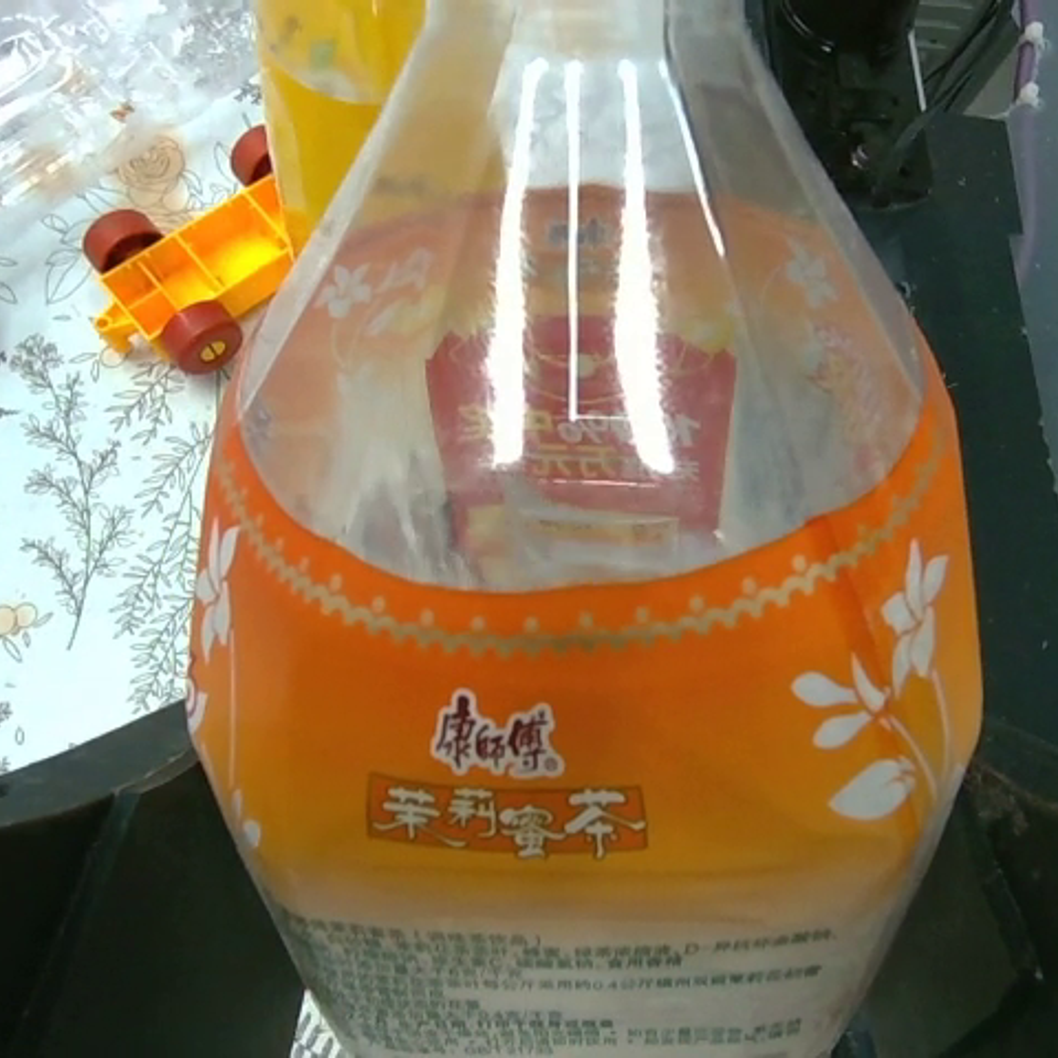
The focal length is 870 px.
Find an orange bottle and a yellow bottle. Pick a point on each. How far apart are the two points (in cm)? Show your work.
Orange bottle: pixel (589, 695), depth: about 6.1 cm
Yellow bottle: pixel (329, 54), depth: about 16.7 cm
Offset in the image plane: about 11.7 cm
Depth offset = 16.7 - 6.1 = 10.6 cm
Straight-line distance = sqrt(offset in the image plane^2 + depth offset^2) = sqrt(11.7^2 + 10.6^2) = 15.8 cm
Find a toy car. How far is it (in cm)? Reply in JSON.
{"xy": [181, 287], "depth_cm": 31.9}
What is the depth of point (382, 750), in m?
0.064
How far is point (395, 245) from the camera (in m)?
0.073
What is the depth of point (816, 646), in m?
0.063
